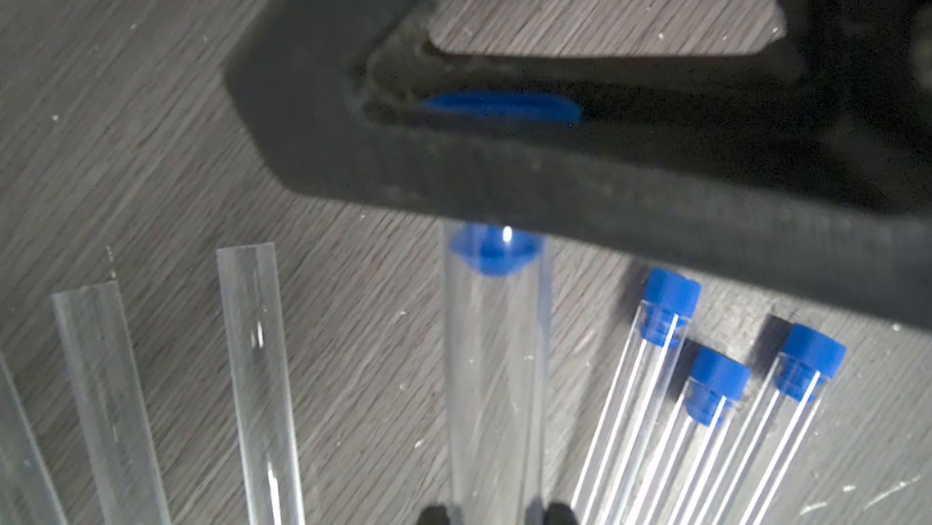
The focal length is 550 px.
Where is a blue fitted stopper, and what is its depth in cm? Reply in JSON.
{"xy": [812, 353], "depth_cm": 16.7}
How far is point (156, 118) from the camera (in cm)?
16.2
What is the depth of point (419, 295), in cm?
16.8
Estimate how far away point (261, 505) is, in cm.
16.5
